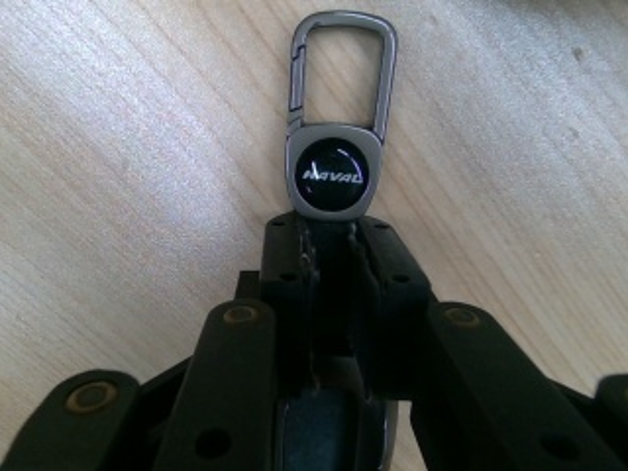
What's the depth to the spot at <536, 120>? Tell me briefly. Around 0.099 m.
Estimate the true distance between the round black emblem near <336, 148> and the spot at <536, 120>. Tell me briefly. Roughly 0.051 m in a straight line.
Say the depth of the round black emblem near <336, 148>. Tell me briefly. Depth: 0.078 m.
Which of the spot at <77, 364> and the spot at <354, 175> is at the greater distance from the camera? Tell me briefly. The spot at <77, 364>.
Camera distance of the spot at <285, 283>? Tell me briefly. 0.073 m, roughly.
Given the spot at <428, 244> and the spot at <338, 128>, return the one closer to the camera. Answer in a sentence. I'd say the spot at <338, 128>.
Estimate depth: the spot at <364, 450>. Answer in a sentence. The depth is 0.089 m.
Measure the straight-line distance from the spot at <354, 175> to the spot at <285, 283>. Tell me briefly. Roughly 0.024 m.
